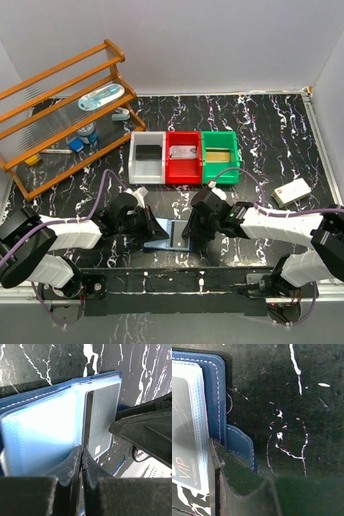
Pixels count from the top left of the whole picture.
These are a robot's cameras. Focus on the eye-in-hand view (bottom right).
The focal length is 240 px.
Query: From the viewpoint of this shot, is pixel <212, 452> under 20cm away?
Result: Yes
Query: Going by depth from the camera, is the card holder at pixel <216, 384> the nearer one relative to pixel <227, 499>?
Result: No
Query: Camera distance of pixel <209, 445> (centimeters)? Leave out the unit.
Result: 13.7
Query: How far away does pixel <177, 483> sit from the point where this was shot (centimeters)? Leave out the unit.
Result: 18.1
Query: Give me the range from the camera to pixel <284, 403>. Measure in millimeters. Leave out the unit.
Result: 124
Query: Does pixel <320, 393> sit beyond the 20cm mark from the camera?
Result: No
